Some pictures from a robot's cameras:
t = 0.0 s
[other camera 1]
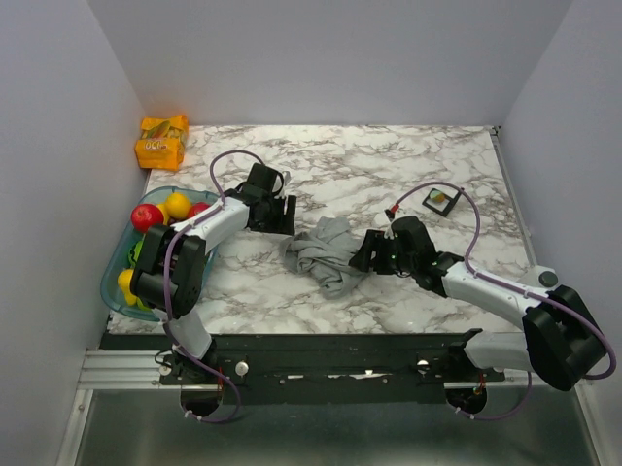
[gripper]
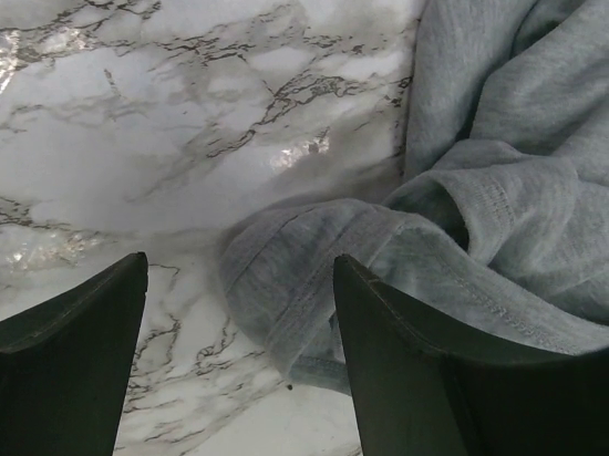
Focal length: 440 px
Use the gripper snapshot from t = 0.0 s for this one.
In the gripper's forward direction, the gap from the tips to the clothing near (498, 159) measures 1.3 inches.
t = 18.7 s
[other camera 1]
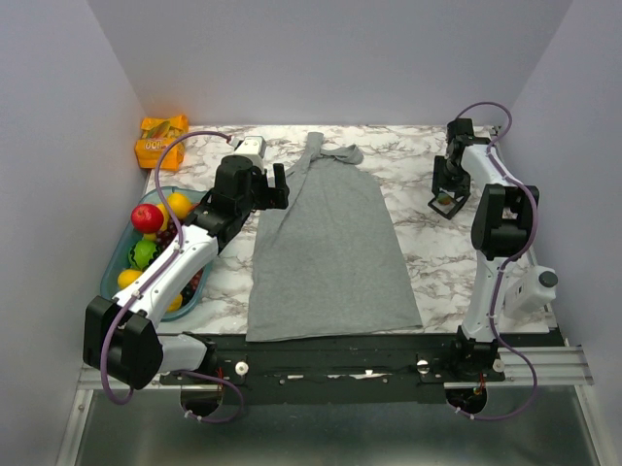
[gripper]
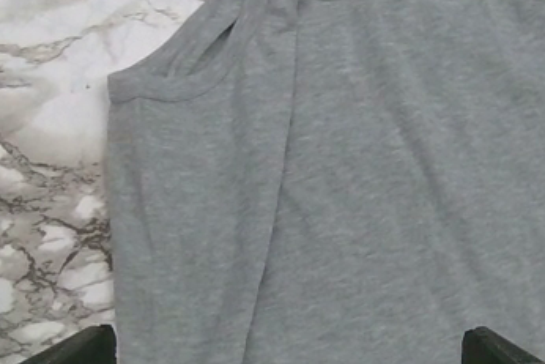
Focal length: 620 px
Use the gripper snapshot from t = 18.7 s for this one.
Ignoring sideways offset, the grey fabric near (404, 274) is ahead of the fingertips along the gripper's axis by 6.0 inches.
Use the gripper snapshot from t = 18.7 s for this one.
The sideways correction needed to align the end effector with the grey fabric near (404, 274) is 2.4 inches to the right.
